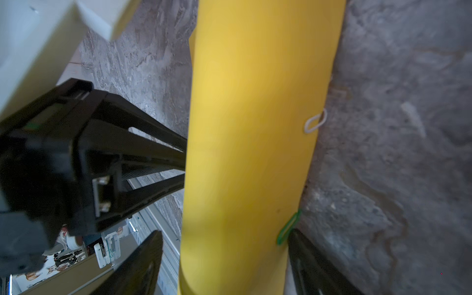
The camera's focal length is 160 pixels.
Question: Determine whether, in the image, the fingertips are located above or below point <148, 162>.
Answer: below

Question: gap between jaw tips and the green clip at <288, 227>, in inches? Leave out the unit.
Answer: 1.4

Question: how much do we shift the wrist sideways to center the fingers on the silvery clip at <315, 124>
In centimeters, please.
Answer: 4.2 to the right

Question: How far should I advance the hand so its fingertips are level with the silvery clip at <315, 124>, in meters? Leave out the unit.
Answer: 0.012

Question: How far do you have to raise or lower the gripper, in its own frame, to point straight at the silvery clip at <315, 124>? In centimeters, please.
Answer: 6.1 up

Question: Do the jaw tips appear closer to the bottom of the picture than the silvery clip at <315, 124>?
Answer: yes

